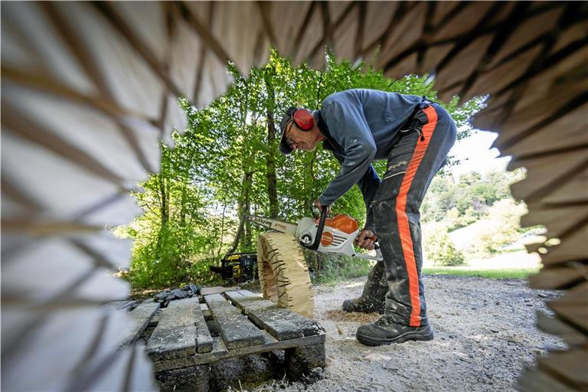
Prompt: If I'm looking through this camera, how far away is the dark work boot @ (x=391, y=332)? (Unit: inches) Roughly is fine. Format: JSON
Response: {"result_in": 47}

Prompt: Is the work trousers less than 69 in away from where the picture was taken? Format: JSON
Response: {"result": true}

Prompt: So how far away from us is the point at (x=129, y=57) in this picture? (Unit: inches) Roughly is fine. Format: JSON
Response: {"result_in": 14}

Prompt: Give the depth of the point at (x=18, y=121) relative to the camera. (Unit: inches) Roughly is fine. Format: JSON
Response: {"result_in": 13}

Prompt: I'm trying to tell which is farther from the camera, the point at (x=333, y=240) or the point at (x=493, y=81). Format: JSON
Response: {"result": "point at (x=333, y=240)"}

